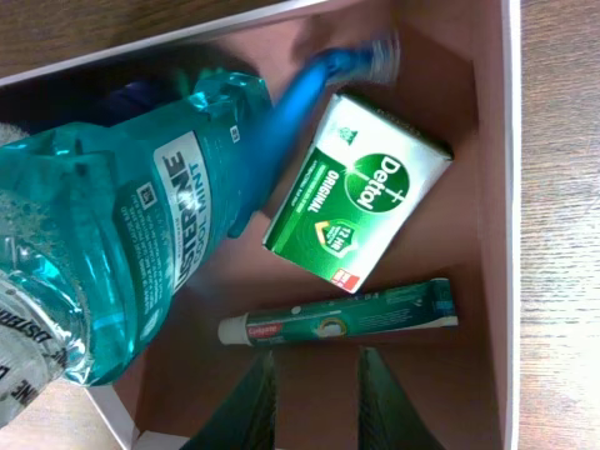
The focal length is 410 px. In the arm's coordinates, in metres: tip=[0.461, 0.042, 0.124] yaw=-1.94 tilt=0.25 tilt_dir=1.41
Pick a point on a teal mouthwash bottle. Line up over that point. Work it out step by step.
Teal mouthwash bottle: at (111, 205)
Going straight down, the gripper lands at: (363, 201)
Error right in the image ≈ -0.053 m
Error up in the image ≈ 0.032 m
Image right, in the arm's axes = (cos(yaw), sin(yaw)) = (cos(-1.94), sin(-1.94)) = (-0.361, -0.933)
Image up, in the arm's axes = (-sin(yaw), cos(yaw)) = (0.933, -0.361)
Move = error right * image right + error up * image up = -0.053 * (-0.361, -0.933) + 0.032 * (0.933, -0.361) = (0.049, 0.038) m
Goal = tip + move = (0.461, 0.042) + (0.049, 0.038) = (0.510, 0.080) m
Length of the move = sqrt(0.049^2 + 0.038^2) = 0.062 m
Lined up before the move (within 0.02 m)? 0.062 >= 0.02, so no
